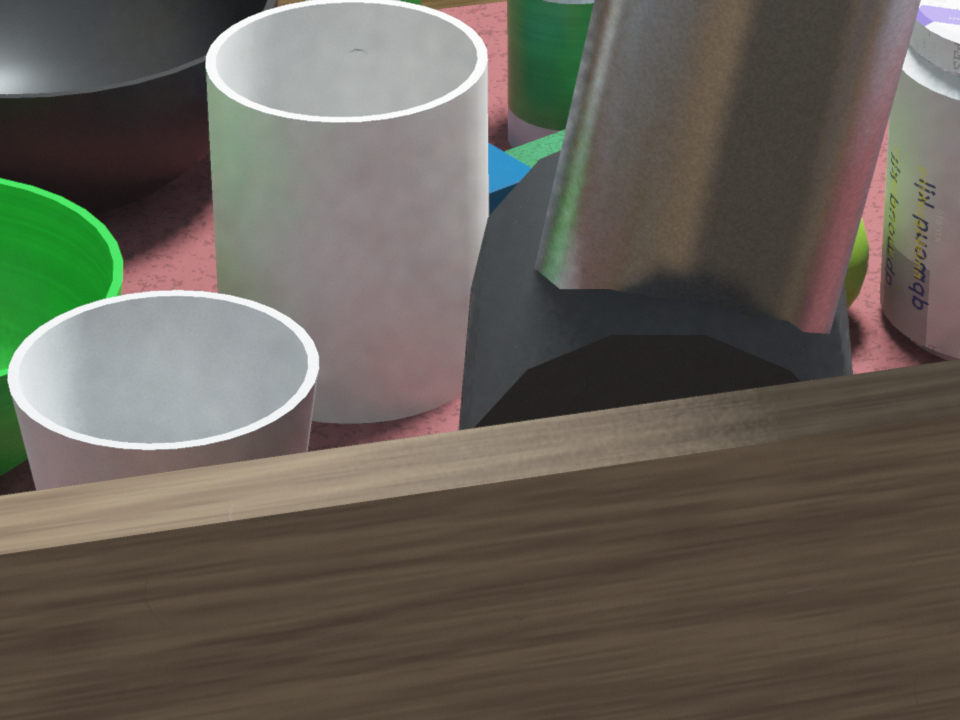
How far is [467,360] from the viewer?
1.050m

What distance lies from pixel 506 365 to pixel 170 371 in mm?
168

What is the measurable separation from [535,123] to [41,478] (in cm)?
35.9

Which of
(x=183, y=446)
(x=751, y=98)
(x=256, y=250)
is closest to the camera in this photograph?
(x=751, y=98)

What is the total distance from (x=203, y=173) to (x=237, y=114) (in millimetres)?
196

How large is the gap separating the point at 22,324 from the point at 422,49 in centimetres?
16.2

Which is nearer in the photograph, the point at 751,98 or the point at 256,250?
the point at 751,98

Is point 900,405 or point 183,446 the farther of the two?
point 183,446

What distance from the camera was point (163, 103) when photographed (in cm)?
128.9

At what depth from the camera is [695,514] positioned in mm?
723

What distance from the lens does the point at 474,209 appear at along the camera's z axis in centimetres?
121.6

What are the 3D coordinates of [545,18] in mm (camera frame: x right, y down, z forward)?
(24, -124, 1353)

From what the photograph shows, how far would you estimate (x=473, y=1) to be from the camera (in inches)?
126.36

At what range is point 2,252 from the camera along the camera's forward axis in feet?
4.092

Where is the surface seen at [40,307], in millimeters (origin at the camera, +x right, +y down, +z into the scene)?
(-146, -17, 1240)

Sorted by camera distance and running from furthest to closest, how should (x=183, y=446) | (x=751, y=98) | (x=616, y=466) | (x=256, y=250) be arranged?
(x=256, y=250) → (x=183, y=446) → (x=751, y=98) → (x=616, y=466)

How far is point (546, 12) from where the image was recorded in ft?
4.434

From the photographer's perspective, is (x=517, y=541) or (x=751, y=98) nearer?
(x=517, y=541)

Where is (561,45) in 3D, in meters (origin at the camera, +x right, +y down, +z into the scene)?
(0.030, -0.114, 1.356)

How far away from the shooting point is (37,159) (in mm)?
1288

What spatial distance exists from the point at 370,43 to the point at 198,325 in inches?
6.78

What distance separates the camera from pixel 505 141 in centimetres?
140.0

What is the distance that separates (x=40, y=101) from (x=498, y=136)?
0.205 metres
